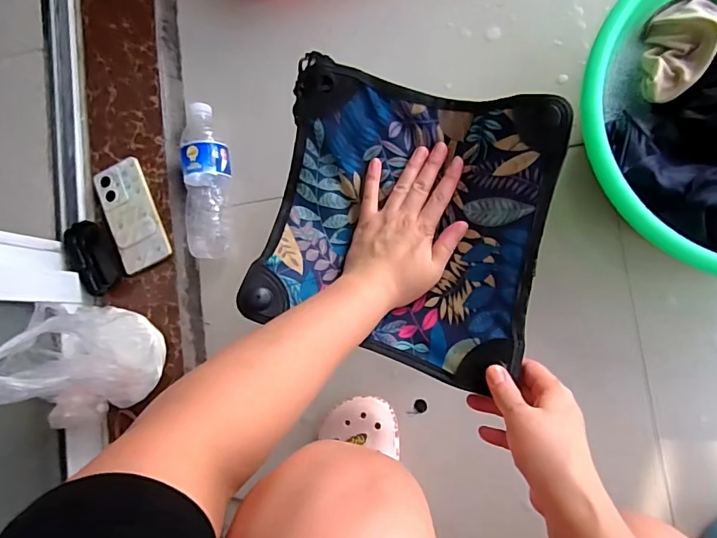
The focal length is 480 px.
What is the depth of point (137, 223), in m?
0.69
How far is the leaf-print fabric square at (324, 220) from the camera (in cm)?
46.6
